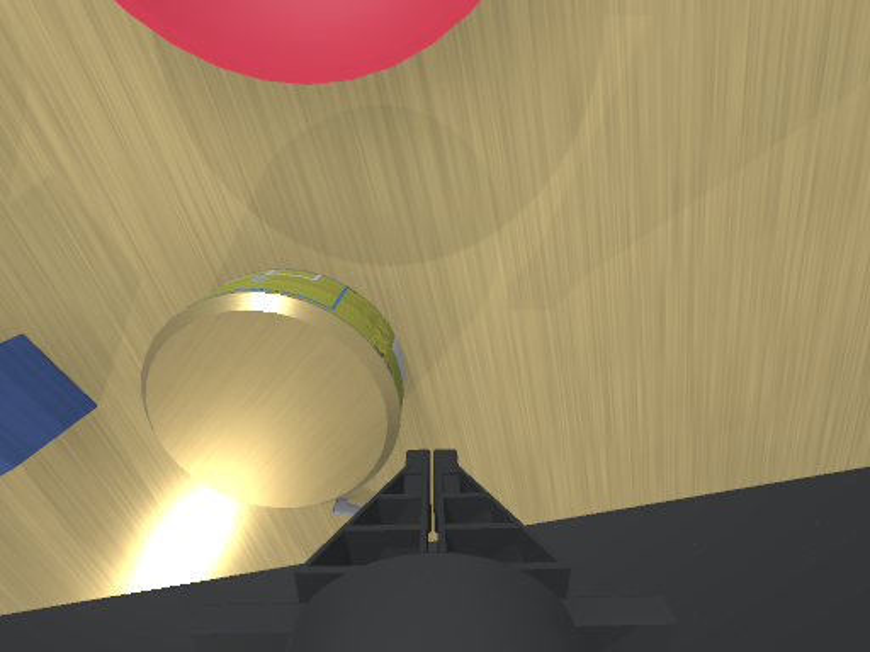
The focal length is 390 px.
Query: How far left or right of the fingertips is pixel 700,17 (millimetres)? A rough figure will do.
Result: right 80
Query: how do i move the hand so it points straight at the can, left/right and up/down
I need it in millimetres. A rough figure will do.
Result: left 48, up 31
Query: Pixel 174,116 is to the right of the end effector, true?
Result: nope
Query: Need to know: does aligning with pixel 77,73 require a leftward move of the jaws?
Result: yep
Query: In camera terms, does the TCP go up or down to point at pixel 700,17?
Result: up
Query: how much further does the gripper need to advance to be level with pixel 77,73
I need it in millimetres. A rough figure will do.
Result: 29
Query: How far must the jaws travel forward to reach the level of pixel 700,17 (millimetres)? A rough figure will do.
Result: 27
